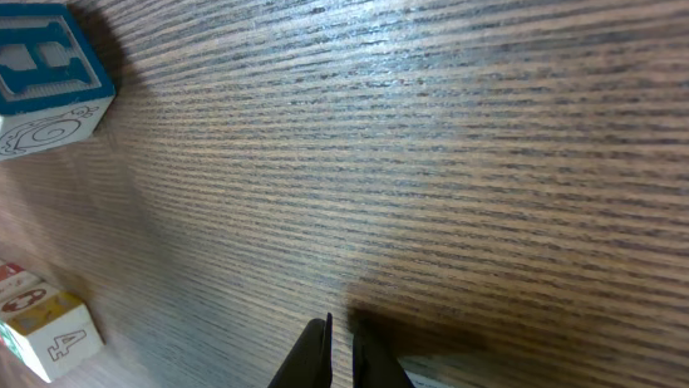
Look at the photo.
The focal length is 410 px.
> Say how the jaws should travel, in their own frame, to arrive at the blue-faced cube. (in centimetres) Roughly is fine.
left 8 centimeters, then up 5 centimeters, then forward 3 centimeters
